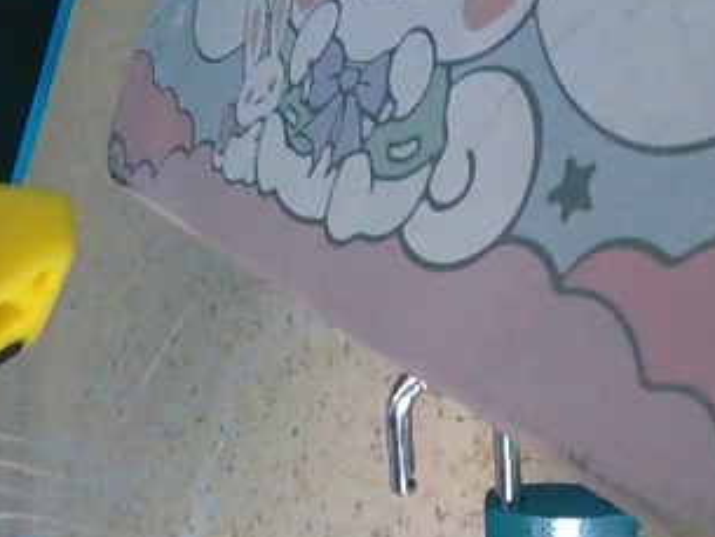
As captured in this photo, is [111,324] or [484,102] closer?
[484,102]

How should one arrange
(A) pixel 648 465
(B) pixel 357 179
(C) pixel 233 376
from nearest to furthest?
(A) pixel 648 465 < (B) pixel 357 179 < (C) pixel 233 376

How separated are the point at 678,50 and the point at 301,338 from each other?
0.646 feet

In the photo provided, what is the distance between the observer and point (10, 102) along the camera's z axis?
2.176 feet

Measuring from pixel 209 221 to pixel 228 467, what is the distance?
151 millimetres

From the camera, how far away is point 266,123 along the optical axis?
0.451 feet

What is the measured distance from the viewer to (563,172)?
0.08 metres

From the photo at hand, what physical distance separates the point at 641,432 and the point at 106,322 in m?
0.36

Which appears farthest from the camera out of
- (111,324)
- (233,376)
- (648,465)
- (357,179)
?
(111,324)

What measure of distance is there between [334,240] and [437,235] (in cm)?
1.9

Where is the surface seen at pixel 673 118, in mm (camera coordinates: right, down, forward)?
(26, -12, 75)

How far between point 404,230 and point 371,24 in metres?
0.03

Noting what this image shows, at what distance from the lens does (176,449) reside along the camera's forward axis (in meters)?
0.31

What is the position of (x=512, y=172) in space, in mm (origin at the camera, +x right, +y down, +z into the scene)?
(15, -9, 90)

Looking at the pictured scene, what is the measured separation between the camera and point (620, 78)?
0.08 metres

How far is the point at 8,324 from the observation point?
0.23 m

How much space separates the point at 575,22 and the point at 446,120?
18 mm

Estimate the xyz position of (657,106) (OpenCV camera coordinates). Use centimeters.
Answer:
(2.5, -1.4, 7.7)

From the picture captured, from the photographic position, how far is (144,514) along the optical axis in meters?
0.32

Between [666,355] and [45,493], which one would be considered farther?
[45,493]

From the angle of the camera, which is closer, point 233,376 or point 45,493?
point 233,376

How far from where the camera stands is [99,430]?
374mm

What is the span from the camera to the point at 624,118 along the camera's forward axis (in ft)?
0.26
